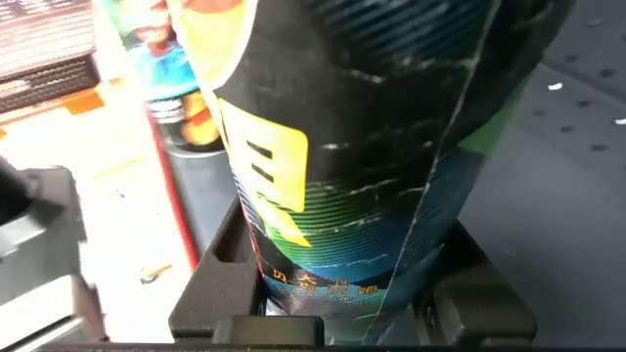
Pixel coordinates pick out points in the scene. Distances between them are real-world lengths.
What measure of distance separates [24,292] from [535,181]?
0.501 meters

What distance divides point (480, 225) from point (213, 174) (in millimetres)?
203

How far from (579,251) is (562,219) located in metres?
0.022

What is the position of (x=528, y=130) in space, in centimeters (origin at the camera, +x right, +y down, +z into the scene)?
(15.9, -3.4, 23.4)

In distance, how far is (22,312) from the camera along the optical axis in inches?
12.90

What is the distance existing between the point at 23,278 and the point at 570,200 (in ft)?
1.734

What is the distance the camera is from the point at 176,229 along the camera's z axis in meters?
0.234

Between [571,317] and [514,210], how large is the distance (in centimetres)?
6.9

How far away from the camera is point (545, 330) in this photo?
0.171 meters

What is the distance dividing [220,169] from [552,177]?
0.246m

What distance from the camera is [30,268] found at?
14.47 inches

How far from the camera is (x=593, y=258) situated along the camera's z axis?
189 millimetres

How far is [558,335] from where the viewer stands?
6.57 inches

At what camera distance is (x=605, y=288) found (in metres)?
0.178

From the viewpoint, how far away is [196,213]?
0.240 metres

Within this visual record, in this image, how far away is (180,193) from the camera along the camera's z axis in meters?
0.255

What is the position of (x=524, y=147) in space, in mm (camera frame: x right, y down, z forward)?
(157, -21, 235)

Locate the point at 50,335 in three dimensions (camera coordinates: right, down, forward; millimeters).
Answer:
(-261, 159, 315)
